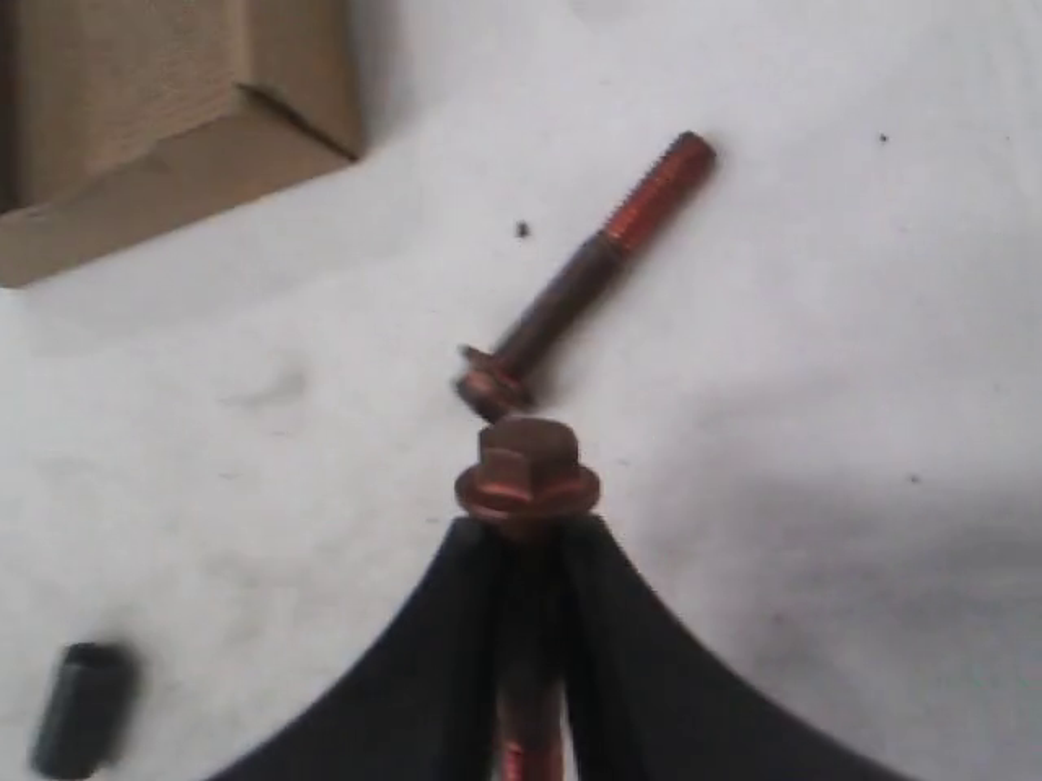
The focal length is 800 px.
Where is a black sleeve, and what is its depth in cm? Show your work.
Position in the image: (82, 708)
Opposite edges: (48, 699), (126, 724)
Size in the image = sqrt((126 - 48)^2 + (724 - 699)^2) = 82 px
True size ≈ 1.8 cm
Distance from the camera = focal length * true size / size in the image = 800 * 1.8 / 82 = 17.6 cm
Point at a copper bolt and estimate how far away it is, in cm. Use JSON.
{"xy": [525, 472], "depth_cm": 11.0}
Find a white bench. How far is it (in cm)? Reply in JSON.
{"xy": [847, 409], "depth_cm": 12.9}
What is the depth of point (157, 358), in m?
0.18
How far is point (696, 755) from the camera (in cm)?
6.2
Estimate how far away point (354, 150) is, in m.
0.17
